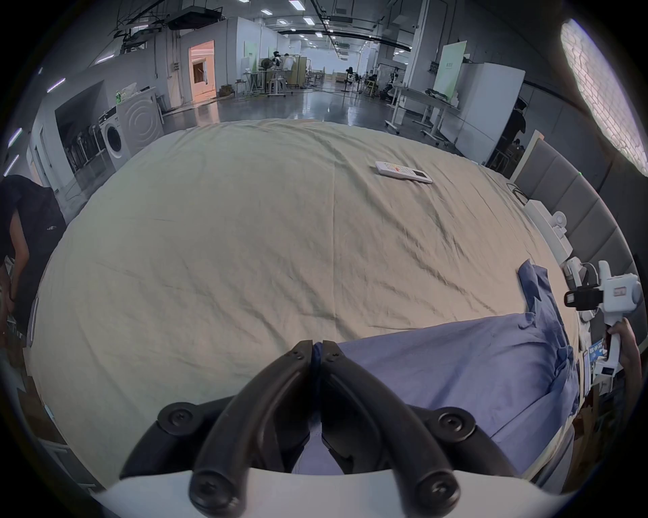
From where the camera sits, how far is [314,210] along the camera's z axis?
0.982 ft

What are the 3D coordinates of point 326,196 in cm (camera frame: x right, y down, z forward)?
(0.4, -11.1, 32.5)

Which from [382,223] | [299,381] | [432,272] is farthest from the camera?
[382,223]

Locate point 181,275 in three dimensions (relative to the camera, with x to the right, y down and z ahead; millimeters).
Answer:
(-189, 20, 208)

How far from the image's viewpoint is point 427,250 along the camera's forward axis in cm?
27.6

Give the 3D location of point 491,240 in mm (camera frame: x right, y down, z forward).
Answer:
(379, -45, 325)

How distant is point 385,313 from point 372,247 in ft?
0.320

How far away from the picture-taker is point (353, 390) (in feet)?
0.206

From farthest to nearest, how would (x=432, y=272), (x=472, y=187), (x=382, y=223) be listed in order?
1. (x=472, y=187)
2. (x=382, y=223)
3. (x=432, y=272)

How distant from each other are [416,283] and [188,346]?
289mm

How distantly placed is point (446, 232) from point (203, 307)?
15.88 inches

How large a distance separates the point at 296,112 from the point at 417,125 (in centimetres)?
247.4

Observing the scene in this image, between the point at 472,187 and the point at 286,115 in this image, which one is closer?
the point at 472,187

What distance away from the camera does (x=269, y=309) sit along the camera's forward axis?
0.653ft

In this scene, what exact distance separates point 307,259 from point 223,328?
5.15 inches

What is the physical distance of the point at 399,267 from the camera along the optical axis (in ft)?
0.823

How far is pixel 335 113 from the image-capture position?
2.742 m

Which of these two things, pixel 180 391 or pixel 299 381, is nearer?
pixel 299 381

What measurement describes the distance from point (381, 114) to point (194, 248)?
14.193 feet

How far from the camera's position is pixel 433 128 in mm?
2559

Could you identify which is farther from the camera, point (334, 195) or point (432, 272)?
point (334, 195)

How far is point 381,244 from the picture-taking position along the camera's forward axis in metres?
0.272

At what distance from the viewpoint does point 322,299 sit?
0.701 feet
